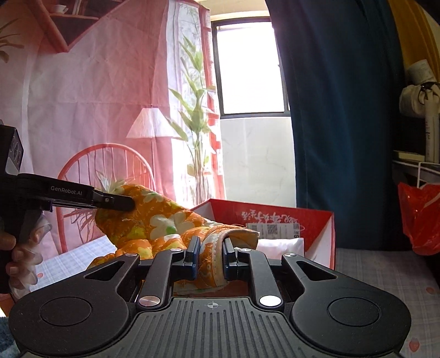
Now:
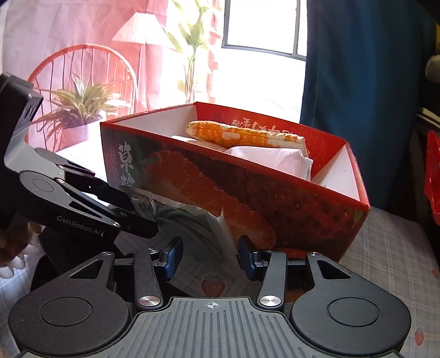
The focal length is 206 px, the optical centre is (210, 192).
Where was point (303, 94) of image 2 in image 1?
[295, 174]
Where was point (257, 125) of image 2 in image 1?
[261, 214]
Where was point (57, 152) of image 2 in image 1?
[92, 241]
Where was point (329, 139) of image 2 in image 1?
[318, 215]
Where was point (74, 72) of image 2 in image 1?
[98, 170]
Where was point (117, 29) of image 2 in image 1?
[129, 126]
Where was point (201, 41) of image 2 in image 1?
[202, 125]
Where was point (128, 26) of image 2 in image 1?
[138, 122]
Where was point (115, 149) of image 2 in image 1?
hidden
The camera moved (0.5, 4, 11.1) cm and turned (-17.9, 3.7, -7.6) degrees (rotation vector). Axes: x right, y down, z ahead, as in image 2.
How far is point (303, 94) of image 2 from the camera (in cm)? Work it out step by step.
Same point in image 1: (295, 174)
Lens distortion: too large to triangulate
Depth by eye ~ 39.2 cm
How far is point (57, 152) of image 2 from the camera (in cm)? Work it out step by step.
Same point in image 1: (92, 241)
Lens distortion: too large to triangulate
Depth by eye ~ 45.8 cm
